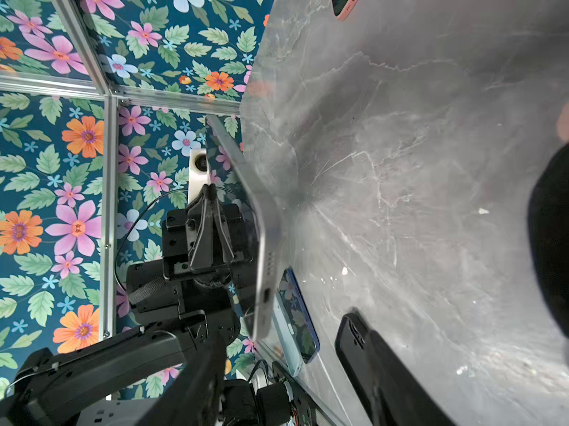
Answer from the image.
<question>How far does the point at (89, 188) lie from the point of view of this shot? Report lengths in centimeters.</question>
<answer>It's 70.0 centimeters away.</answer>
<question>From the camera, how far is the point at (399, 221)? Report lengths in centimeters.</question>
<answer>22.3 centimeters from the camera.</answer>
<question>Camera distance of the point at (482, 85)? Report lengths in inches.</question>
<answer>I'd say 6.0 inches.</answer>
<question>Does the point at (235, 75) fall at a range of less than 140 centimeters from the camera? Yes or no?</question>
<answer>yes</answer>
